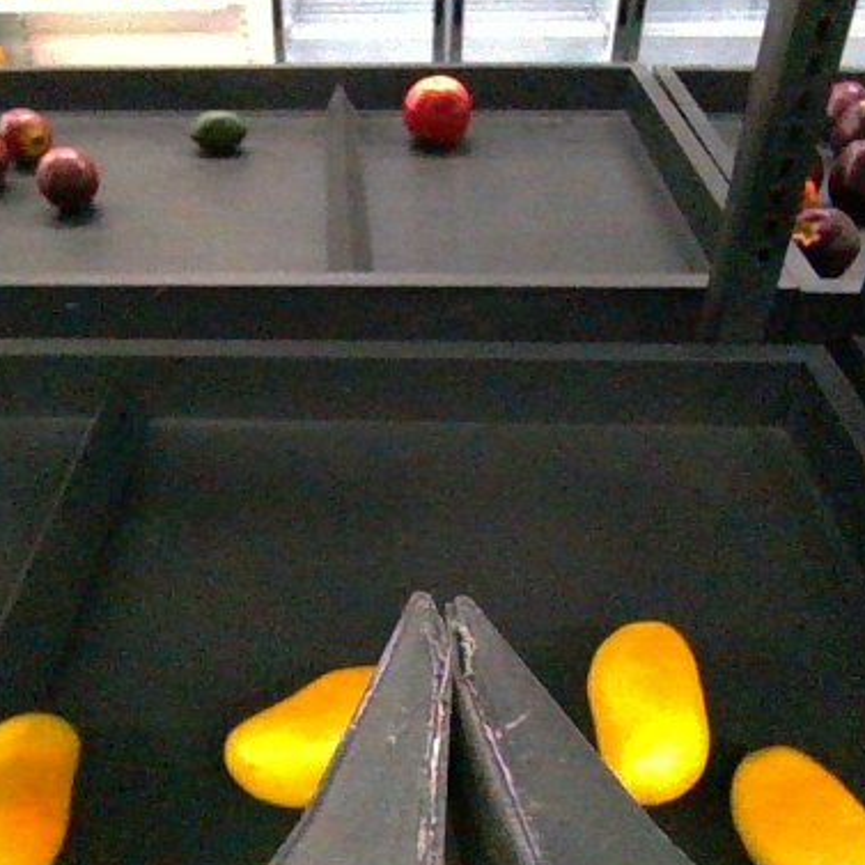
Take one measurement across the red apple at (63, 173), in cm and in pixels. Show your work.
Actual size ≈ 8.7 cm
Endpoints: (45, 156), (91, 201)
Apparent size = √((91 - 45)² + (201 - 156)²) = 64 px
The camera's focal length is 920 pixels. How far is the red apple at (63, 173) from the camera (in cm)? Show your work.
Depth = focal length × actual size / apparent size = 920 × 8.7 / 64 = 125.1 cm
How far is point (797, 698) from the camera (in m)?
0.575
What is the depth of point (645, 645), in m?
0.549
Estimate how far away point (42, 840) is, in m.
0.419
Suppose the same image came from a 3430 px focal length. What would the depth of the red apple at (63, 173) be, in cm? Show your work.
Depth = focal length × actual size / apparent size = 3430 × 8.7 / 64 = 466.3 cm
